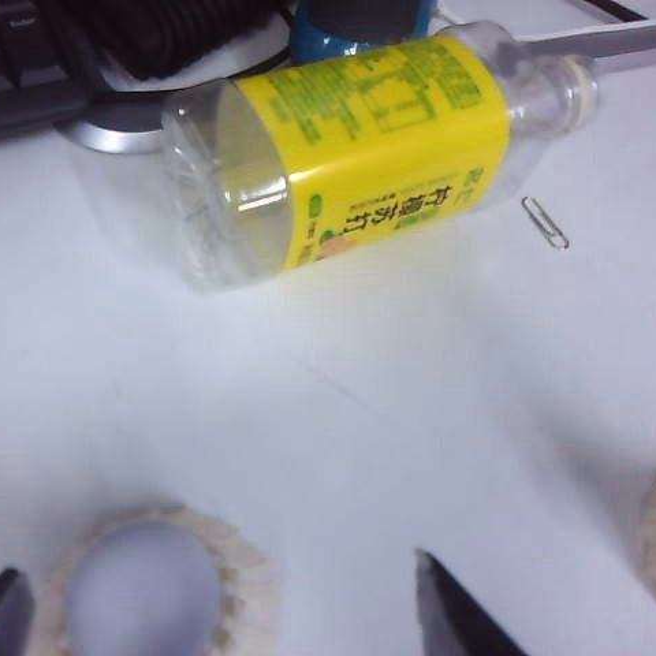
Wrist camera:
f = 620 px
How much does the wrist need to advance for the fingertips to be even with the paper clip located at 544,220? Roughly 18.8 centimeters.
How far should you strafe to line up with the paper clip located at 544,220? Roughly 11.8 centimeters right.
